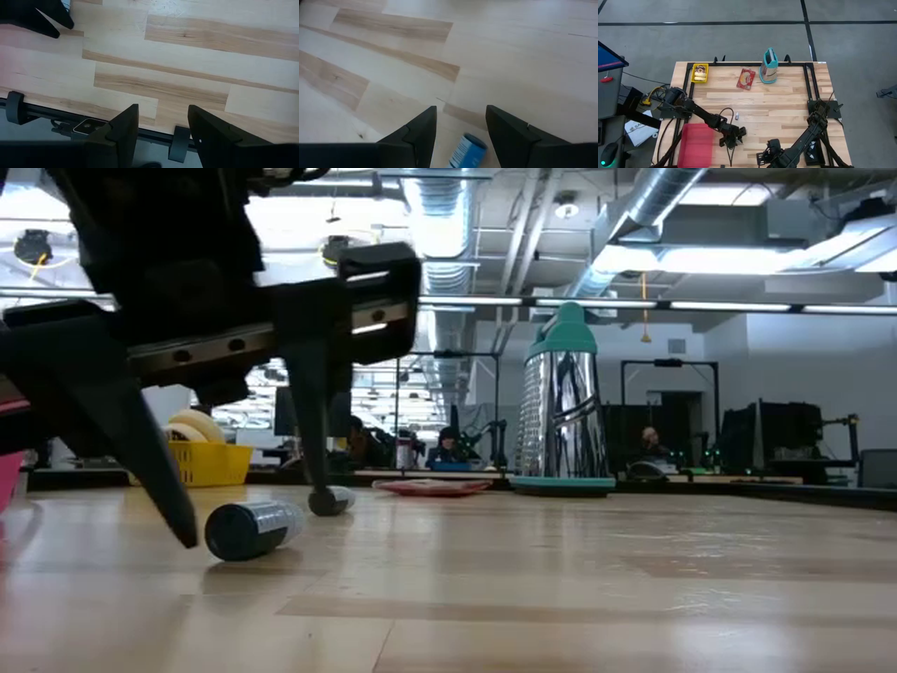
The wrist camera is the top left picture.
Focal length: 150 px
Aiming the end effector at the black frame rail at (55,116) requires, in the camera image, a move down.
The horizontal offset in the image from the tool tip to the black frame rail at (55,116) is 7.2in to the left.
The black frame rail at (55,116) lies ahead of the gripper tips, along the gripper axis, by 5.6in.
